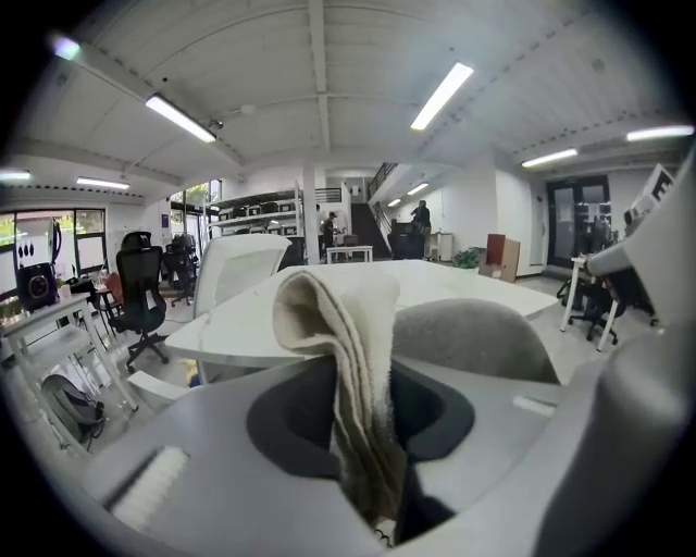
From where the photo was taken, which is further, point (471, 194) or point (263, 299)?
point (471, 194)

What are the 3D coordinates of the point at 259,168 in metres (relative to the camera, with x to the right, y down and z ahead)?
(-1.983, -2.355, 2.890)

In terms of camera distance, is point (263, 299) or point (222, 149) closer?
point (263, 299)

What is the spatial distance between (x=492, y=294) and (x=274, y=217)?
3145mm

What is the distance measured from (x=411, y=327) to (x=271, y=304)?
10.59 inches

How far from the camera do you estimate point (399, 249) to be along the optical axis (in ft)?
7.229

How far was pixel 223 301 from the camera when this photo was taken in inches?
11.95

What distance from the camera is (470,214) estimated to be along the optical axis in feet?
10.999

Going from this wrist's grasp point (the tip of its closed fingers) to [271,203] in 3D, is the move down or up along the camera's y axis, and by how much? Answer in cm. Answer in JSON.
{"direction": "up", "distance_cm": 138.3}

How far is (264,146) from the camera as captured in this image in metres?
2.466

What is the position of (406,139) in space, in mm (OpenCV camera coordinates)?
(1076, -2689, 2570)

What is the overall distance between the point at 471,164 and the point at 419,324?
480.2cm

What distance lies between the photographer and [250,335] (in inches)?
7.34

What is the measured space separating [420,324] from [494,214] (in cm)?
420.9

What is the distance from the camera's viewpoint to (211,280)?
234 mm

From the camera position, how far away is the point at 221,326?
0.666 feet

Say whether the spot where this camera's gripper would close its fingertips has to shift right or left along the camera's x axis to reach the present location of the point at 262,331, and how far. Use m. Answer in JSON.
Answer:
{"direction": "left", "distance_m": 0.127}

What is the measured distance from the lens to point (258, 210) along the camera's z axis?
2.672 meters

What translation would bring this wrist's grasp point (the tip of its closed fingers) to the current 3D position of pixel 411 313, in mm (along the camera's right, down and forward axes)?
(48, -19, 34)

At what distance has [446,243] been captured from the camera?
3974 mm

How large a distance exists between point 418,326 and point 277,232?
10.279ft

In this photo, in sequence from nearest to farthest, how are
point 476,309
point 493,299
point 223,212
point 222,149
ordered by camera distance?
point 476,309 < point 493,299 < point 222,149 < point 223,212

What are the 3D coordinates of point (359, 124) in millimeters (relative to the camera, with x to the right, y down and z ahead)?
(138, -2563, 2165)

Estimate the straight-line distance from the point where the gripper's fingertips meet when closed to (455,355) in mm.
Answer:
88

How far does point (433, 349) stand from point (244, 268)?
392 mm

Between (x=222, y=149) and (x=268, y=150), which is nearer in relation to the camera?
(x=222, y=149)

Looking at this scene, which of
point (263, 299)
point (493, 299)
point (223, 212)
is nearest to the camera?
point (493, 299)
